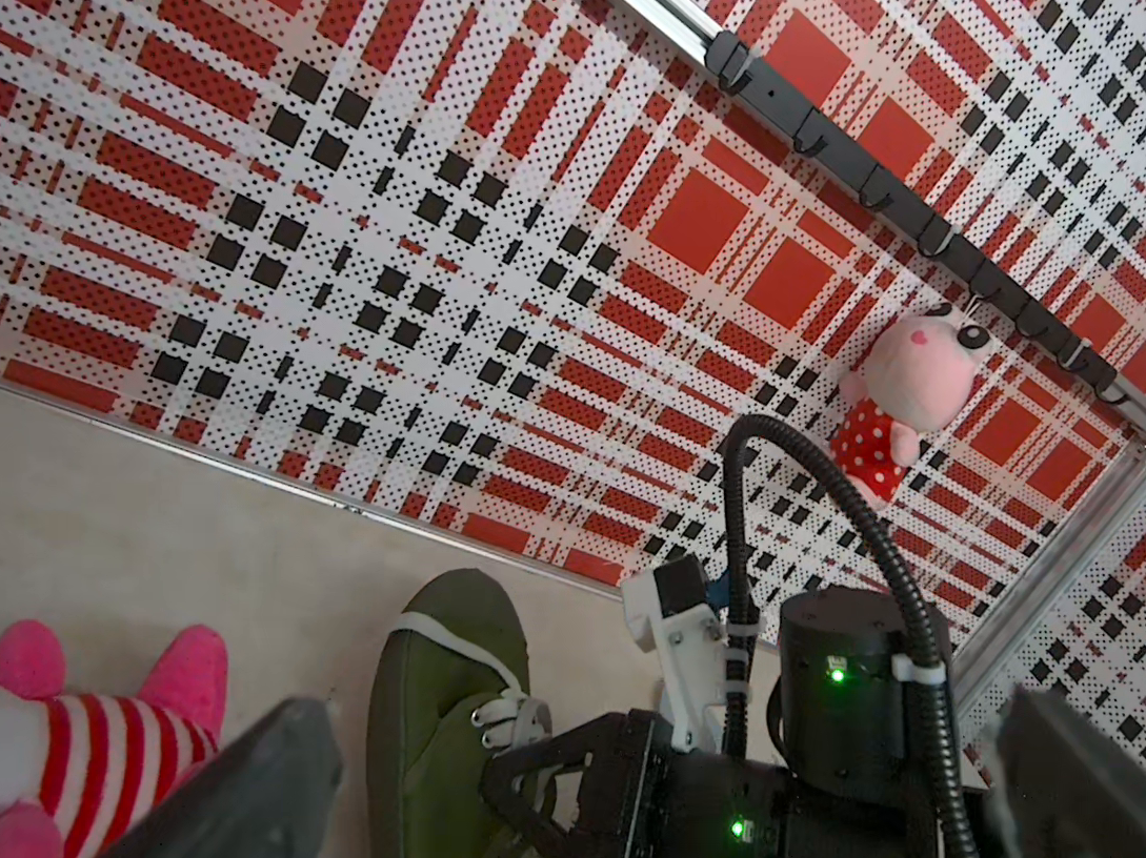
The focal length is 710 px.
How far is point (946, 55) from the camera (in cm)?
61.4
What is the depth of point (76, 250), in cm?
48.5
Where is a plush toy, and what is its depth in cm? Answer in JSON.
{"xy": [909, 388], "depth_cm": 63.4}
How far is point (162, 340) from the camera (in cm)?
52.7
